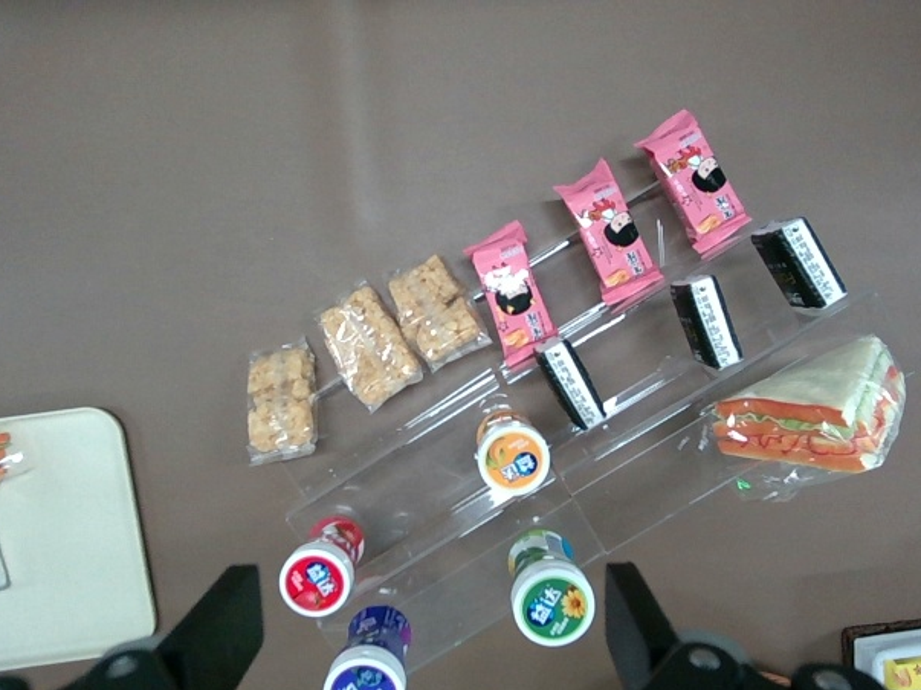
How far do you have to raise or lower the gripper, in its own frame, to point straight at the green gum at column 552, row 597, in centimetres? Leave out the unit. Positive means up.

-12.9

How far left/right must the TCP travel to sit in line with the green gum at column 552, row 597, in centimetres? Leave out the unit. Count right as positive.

5.9

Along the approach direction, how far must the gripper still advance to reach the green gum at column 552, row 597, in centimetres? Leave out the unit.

22.1

